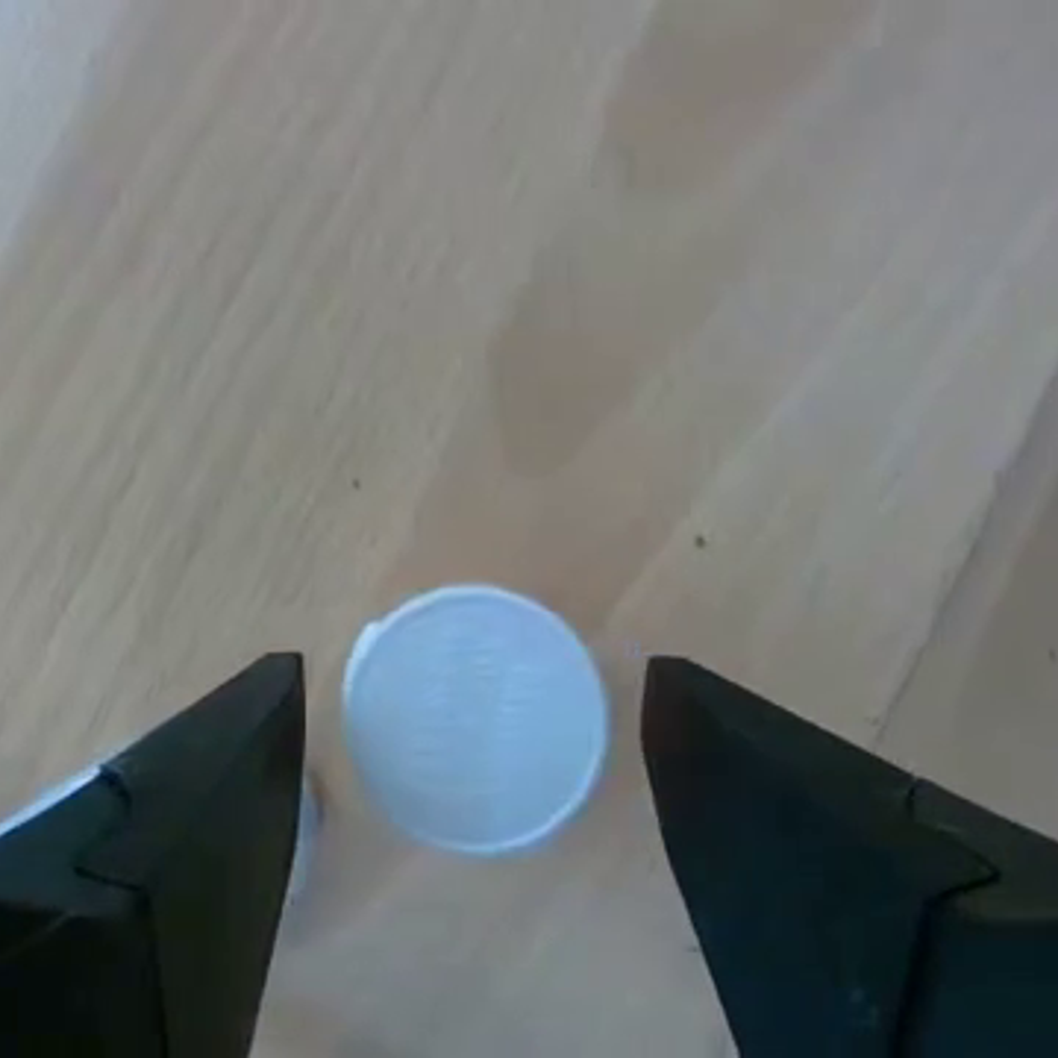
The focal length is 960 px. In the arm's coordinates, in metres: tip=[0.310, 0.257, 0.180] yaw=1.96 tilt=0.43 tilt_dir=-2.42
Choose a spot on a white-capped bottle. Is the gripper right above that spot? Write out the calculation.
White-capped bottle: pixel (471, 721)
Where the gripper would land: (494, 703)
Offset right in the image ≈ -0.002 m
Offset up in the image ≈ 0.001 m
Image right, in the arm's axes = (cos(yaw), sin(yaw)) = (cos(1.96), sin(1.96)) = (-0.379, 0.925)
Image up, in the arm's axes = (-sin(yaw), cos(yaw)) = (-0.925, -0.379)
Move = offset right · image right + offset up · image up = -0.002 · (-0.379, 0.925) + 0.001 · (-0.925, -0.379) = (0.000, -0.002) m
Goal = tip + move = (0.310, 0.257) + (0.000, -0.002) = (0.310, 0.255) m
Length of the move = √(0.000² + (-0.002)²) = 0.002 m
Lined up (within 0.02 m)? 0.002 < 0.02, so yes
